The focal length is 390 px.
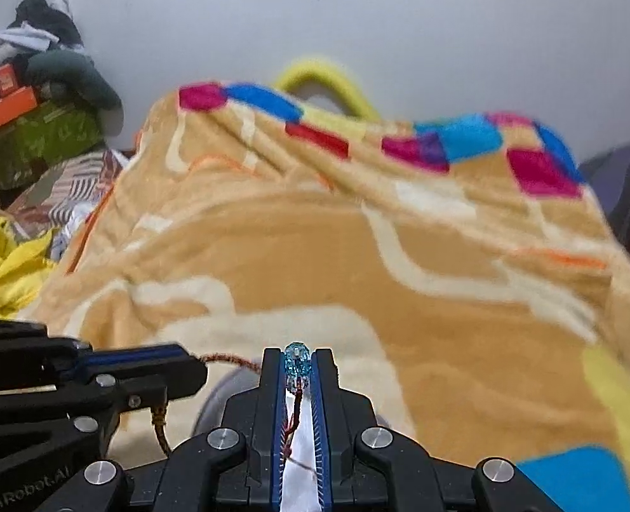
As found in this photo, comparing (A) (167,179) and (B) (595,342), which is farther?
(A) (167,179)

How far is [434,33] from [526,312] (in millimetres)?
1160

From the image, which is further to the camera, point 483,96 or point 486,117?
point 483,96

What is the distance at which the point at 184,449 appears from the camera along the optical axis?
0.072 m

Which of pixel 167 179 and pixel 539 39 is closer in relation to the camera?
pixel 167 179

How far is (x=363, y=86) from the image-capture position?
1.281 m

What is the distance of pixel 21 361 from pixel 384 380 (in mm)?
193

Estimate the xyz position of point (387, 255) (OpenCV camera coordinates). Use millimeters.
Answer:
(55, -1, 295)

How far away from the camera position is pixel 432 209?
0.504m

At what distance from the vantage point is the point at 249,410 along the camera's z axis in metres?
0.090

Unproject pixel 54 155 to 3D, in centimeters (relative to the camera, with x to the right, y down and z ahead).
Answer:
(-107.7, -43.0, 133.5)

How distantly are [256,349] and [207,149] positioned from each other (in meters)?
0.404

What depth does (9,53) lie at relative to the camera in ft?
3.632

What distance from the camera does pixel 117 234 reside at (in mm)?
501

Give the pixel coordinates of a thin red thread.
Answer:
(294, 418)

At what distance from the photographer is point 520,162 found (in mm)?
539

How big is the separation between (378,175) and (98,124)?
5.212ft

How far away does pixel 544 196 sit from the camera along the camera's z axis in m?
0.499
